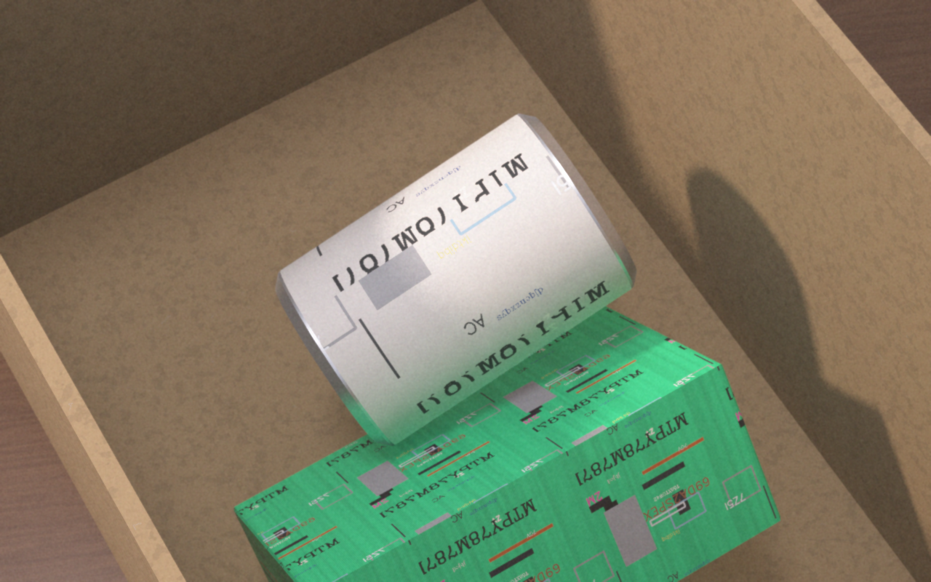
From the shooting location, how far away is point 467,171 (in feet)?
2.325

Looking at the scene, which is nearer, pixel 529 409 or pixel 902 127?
pixel 902 127

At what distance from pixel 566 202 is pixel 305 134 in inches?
8.20

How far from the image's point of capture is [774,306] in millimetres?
769

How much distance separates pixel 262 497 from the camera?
741 mm

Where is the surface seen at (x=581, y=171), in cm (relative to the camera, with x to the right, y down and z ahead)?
(4.9, -5.0, 86.3)

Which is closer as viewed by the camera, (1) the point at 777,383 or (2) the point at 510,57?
(1) the point at 777,383

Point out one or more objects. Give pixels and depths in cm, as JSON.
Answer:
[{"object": "can", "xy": [455, 279], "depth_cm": 69.5}]

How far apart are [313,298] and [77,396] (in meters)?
0.141

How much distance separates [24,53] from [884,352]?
33.2 cm

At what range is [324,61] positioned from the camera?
2.879 ft

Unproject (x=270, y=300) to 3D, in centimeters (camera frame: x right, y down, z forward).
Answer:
(-7.9, 0.4, 83.5)

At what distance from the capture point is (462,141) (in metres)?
0.870

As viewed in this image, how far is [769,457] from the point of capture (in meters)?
0.800

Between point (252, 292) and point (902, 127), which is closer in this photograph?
point (902, 127)

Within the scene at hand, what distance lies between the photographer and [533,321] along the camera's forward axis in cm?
70.6

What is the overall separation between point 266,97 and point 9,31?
149 millimetres

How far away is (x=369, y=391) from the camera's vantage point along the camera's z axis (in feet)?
2.292
